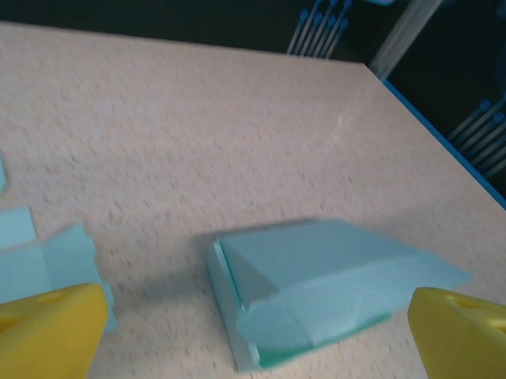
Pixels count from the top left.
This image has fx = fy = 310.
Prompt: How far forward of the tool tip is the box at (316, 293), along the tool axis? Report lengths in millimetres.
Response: 74 millimeters

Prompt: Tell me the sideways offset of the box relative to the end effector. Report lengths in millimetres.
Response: 37 millimeters right

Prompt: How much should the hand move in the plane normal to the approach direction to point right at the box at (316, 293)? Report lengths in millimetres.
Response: 37 millimeters right and 72 millimeters down

